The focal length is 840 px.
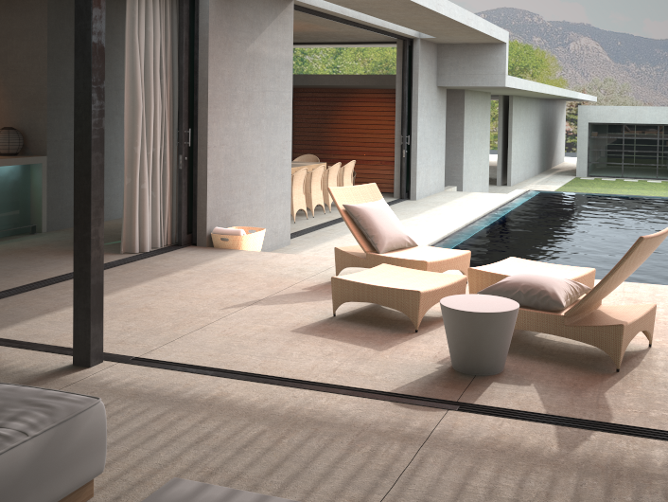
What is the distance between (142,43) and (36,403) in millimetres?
5919

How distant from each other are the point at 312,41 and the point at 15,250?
10306 millimetres

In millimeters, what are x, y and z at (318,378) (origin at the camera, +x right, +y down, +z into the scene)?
(-87, 719, 4931)

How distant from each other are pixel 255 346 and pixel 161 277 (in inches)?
94.2

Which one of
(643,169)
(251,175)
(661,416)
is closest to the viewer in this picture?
(661,416)

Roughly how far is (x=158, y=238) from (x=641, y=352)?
17.3ft

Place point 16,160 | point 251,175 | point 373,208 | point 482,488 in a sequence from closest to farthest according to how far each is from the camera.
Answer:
point 482,488 < point 373,208 < point 16,160 < point 251,175

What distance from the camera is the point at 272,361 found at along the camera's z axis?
17.2 ft

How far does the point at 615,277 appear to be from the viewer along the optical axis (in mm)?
5090

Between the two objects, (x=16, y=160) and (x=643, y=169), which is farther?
(x=643, y=169)

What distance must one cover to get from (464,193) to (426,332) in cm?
1278

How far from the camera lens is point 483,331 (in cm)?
490

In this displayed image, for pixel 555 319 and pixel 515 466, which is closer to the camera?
pixel 515 466

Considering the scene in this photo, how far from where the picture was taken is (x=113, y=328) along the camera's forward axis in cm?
595

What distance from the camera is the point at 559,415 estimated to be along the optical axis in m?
4.39

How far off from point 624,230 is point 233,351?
931 cm

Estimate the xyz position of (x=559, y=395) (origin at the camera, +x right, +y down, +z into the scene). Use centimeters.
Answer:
(123, 78, 468)

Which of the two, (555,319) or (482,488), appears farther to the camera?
(555,319)

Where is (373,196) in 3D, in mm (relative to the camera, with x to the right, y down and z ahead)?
(374, -519, 7966)

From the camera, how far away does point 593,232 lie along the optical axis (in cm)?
1286

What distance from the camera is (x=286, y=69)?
1075 centimetres

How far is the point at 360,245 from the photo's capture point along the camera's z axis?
7410 mm

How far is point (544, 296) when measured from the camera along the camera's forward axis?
537cm
